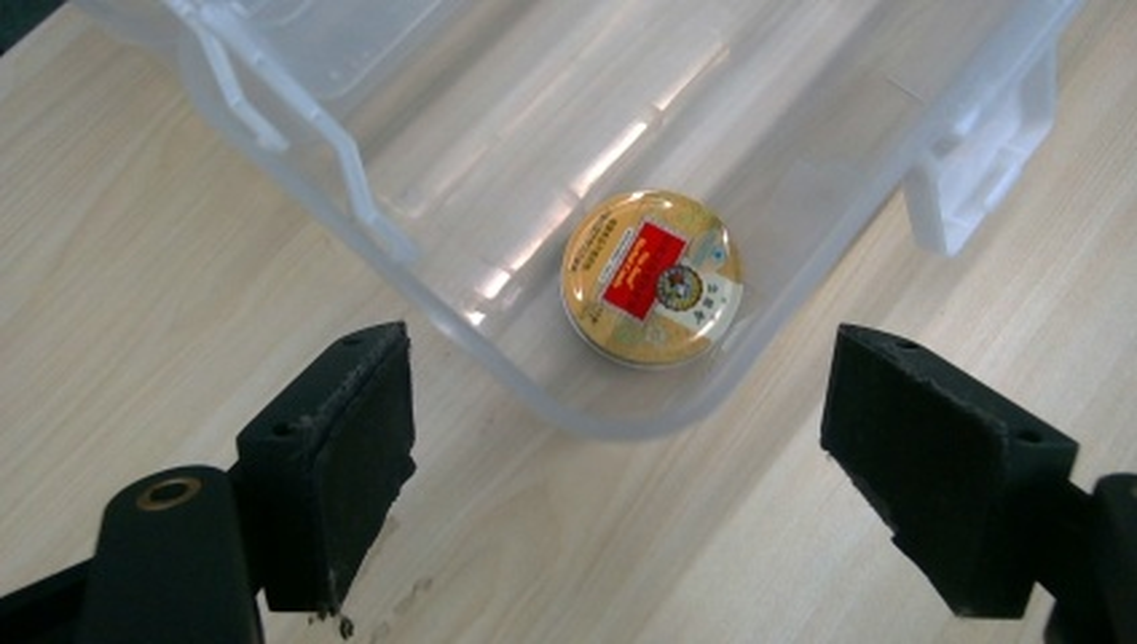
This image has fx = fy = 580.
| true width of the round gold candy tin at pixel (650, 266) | 3 in |
